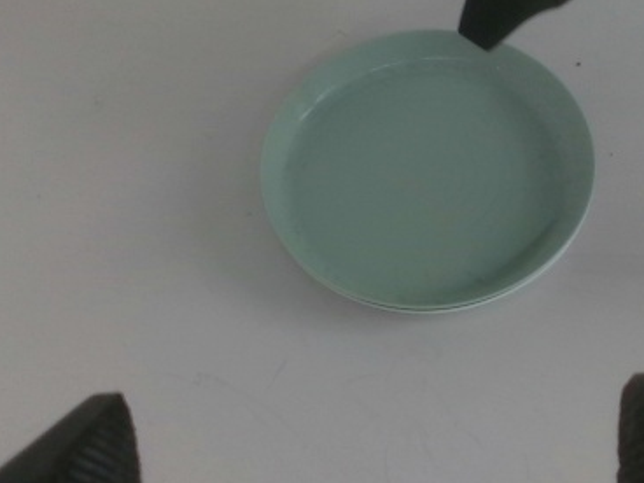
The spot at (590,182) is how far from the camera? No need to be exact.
435 mm

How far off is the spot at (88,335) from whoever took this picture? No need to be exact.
457 mm

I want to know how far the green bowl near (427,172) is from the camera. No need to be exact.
470 mm

